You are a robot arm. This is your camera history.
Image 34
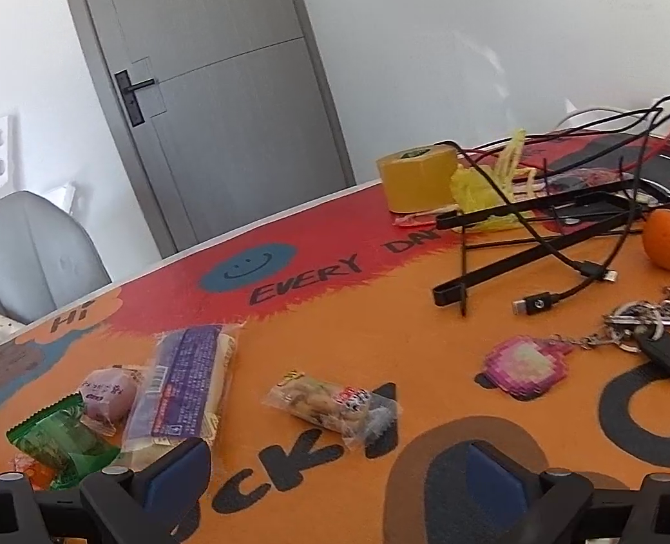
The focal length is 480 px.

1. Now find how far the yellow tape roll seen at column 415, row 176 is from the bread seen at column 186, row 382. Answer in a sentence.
distance from the bread seen at column 186, row 382 to the yellow tape roll seen at column 415, row 176 is roughly 28.2 centimeters
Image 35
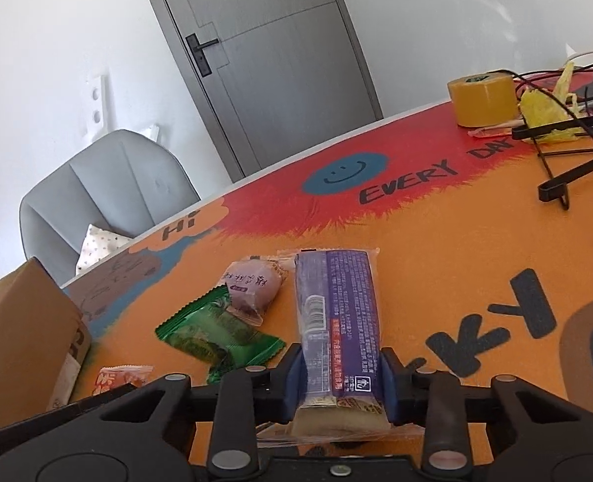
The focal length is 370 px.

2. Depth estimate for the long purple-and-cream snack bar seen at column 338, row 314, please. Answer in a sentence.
From the viewpoint of this photo, the long purple-and-cream snack bar seen at column 338, row 314 is 14.2 centimeters away.
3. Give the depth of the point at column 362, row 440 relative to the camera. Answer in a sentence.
Along the camera's viewing axis, the point at column 362, row 440 is 12.2 centimeters out.
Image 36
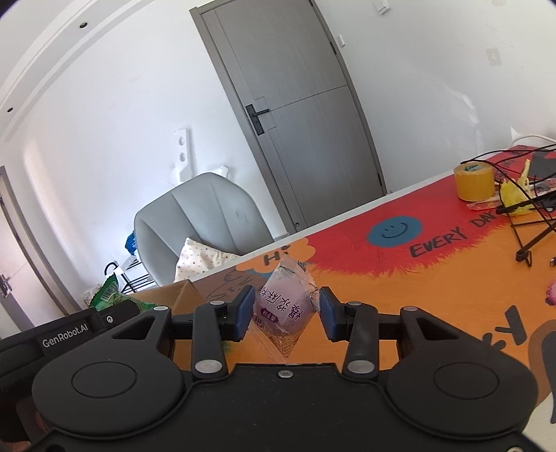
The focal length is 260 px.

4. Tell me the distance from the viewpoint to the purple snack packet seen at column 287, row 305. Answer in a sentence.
Looking through the camera, the purple snack packet seen at column 287, row 305 is about 12.6 centimeters away.
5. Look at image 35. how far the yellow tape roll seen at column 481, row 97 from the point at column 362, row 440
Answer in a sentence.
The yellow tape roll seen at column 481, row 97 and the point at column 362, row 440 are 36.0 centimeters apart.
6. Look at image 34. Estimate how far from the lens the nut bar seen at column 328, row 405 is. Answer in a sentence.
The distance between the lens and the nut bar seen at column 328, row 405 is 21.3 centimeters.
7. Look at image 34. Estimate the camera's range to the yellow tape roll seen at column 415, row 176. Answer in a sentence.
The yellow tape roll seen at column 415, row 176 appears at a camera distance of 43.1 centimeters.
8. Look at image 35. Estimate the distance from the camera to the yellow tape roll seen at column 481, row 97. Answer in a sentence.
The camera sees the yellow tape roll seen at column 481, row 97 at a depth of 33.9 centimeters.
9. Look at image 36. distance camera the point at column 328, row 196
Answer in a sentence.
The scene depth at the point at column 328, row 196 is 195.6 centimeters.
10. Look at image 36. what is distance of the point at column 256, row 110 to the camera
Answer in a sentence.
Relative to the camera, the point at column 256, row 110 sits at a depth of 166.5 centimeters.
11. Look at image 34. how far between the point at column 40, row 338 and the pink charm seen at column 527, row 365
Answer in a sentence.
Going straight from the point at column 40, row 338 to the pink charm seen at column 527, row 365 covers 47.2 centimeters.
